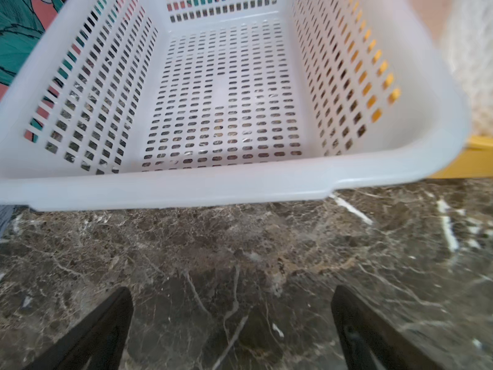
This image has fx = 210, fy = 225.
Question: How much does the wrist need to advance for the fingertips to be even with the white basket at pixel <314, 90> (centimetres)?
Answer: 16.1 cm.

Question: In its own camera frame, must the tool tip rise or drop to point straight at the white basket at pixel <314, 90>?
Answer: Up.

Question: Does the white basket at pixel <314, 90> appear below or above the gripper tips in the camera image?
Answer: Above.

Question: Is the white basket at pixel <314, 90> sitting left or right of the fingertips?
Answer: Right.

